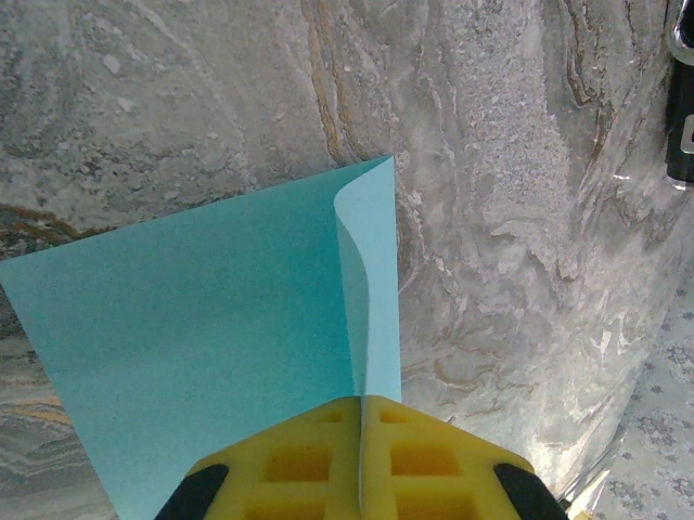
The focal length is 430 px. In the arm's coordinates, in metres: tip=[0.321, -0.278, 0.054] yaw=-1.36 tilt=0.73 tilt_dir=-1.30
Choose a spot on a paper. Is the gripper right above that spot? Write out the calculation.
Paper: at (189, 329)
Spot straight below the gripper: (274, 351)
Gap right in the image ≈ -0.021 m
Gap up in the image ≈ 0.016 m
Image right, in the arm's axes = (cos(yaw), sin(yaw)) = (cos(-1.36), sin(-1.36)) = (0.209, -0.978)
Image up, in the arm's axes = (-sin(yaw), cos(yaw)) = (0.978, 0.209)
Move = gap right · image right + gap up · image up = -0.021 · (0.209, -0.978) + 0.016 · (0.978, 0.209) = (0.011, 0.024) m
Target = tip + move = (0.321, -0.278) + (0.011, 0.024) = (0.332, -0.254) m
Distance to move = √(0.011² + 0.024²) = 0.026 m
Lined up (within 0.02 m)? 0.026 ≥ 0.02, so no
